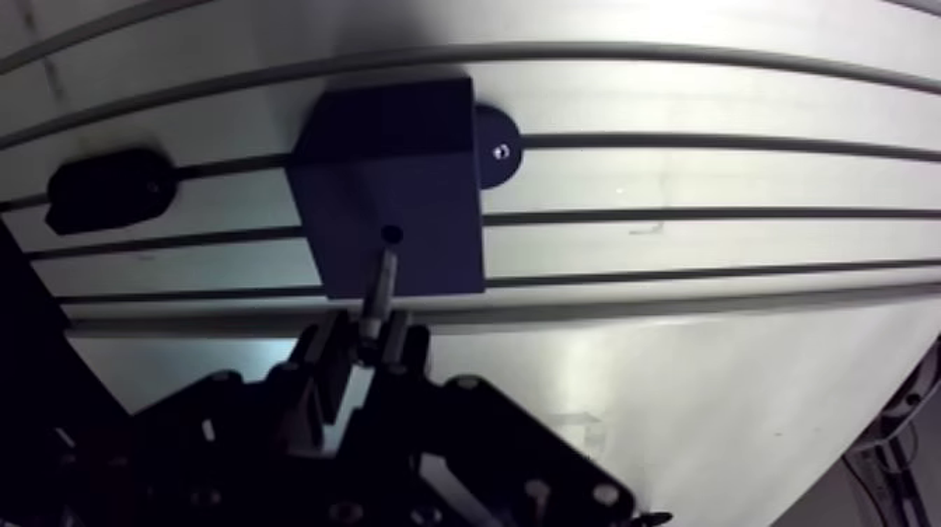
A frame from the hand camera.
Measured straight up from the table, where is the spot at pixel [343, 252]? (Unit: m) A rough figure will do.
0.07 m

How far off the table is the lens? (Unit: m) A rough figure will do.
0.24 m

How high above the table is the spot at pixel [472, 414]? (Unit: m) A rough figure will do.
0.18 m

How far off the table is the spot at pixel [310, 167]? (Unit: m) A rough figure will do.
0.07 m

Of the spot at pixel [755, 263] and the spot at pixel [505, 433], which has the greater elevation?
the spot at pixel [505, 433]

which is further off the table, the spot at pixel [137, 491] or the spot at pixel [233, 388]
the spot at pixel [137, 491]

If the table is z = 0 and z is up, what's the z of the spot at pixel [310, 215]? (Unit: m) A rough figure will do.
0.07 m

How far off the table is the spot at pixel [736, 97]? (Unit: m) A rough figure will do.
0.00 m

